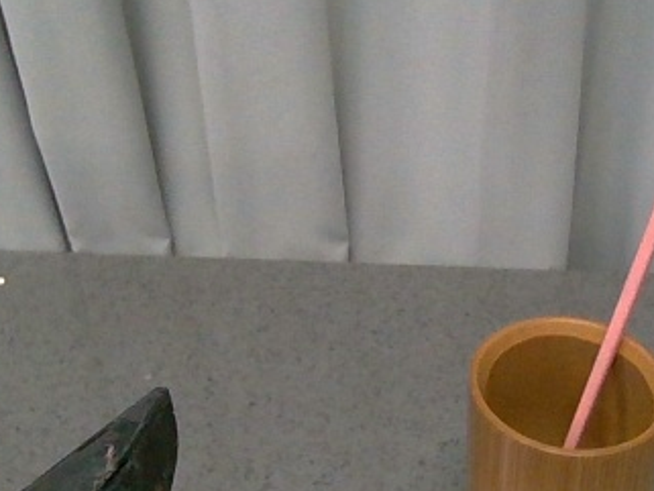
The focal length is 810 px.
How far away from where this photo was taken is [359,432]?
48.2cm

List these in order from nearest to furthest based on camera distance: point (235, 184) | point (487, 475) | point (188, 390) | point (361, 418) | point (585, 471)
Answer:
point (585, 471)
point (487, 475)
point (361, 418)
point (188, 390)
point (235, 184)

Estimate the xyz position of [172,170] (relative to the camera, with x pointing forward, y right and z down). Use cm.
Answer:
(63.6, -11.6, -5.8)

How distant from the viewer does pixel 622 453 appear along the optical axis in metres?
0.290

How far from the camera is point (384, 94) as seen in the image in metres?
0.580

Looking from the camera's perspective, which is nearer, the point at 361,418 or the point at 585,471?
the point at 585,471

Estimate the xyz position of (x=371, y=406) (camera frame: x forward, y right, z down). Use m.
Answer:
(0.501, 0.028, 0.099)

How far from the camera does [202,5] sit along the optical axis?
1.733 feet

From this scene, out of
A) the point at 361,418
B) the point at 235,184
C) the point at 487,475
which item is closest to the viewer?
the point at 487,475

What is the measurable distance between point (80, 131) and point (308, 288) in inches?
7.76

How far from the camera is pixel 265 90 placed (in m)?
0.562

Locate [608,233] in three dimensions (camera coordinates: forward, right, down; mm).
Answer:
(628, 225, -10)

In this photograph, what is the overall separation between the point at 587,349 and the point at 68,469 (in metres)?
0.296

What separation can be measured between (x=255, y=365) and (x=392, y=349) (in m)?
0.090

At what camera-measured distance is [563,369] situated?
356 mm

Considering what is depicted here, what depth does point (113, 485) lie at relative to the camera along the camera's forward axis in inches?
3.36

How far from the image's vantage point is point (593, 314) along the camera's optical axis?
56.0 cm

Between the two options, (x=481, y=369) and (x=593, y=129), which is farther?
(x=593, y=129)

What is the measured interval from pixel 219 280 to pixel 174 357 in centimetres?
8.8

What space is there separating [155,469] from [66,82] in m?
0.523

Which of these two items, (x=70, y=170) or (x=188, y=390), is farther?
(x=70, y=170)

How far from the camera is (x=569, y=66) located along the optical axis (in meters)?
0.538

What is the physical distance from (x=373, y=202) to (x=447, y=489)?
0.254 meters
